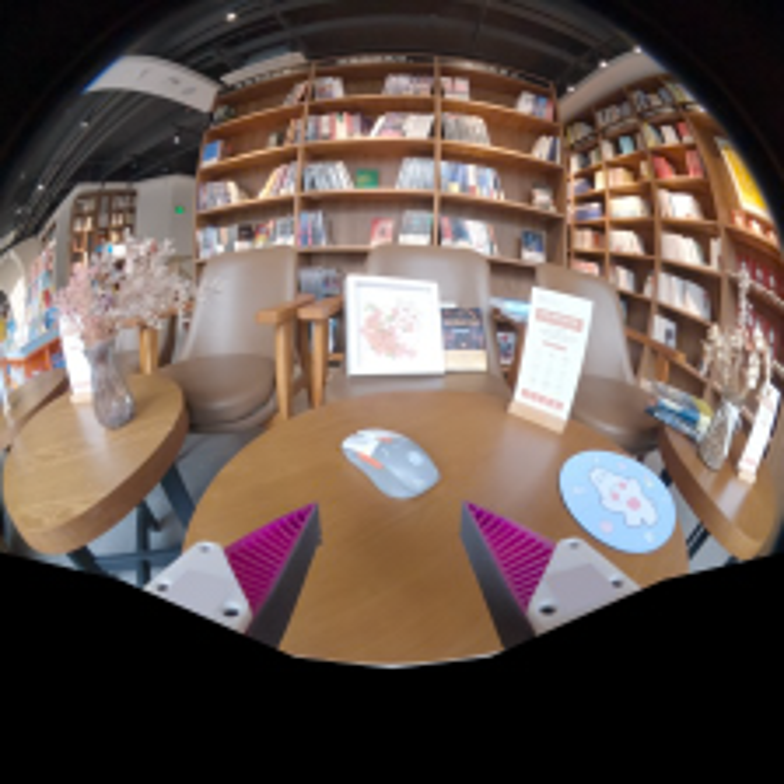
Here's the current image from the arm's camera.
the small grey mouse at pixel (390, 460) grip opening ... 6 cm.
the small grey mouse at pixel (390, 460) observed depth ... 33 cm.
